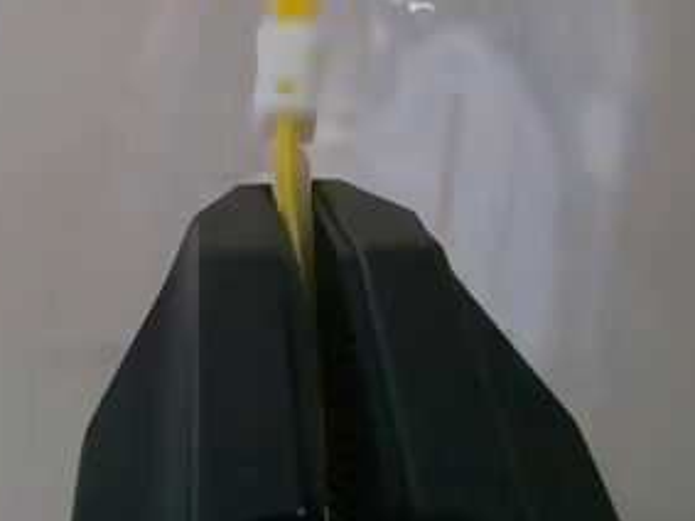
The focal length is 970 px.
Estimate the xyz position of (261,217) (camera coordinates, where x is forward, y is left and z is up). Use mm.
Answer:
(83, 7, 4)

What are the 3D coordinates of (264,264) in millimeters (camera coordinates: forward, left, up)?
(76, 7, 0)

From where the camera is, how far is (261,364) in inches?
2.70

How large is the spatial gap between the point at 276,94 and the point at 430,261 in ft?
0.092

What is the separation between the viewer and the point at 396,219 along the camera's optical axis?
0.083 meters

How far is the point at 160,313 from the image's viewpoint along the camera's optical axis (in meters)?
0.075

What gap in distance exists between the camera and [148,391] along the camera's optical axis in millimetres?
68

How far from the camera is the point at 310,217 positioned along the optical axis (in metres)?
0.087

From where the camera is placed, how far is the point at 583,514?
66mm

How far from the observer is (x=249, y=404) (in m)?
0.066

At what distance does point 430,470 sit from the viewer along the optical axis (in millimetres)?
65

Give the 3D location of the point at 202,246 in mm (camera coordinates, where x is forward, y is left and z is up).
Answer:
(78, 12, 1)

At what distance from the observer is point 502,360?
7.2cm
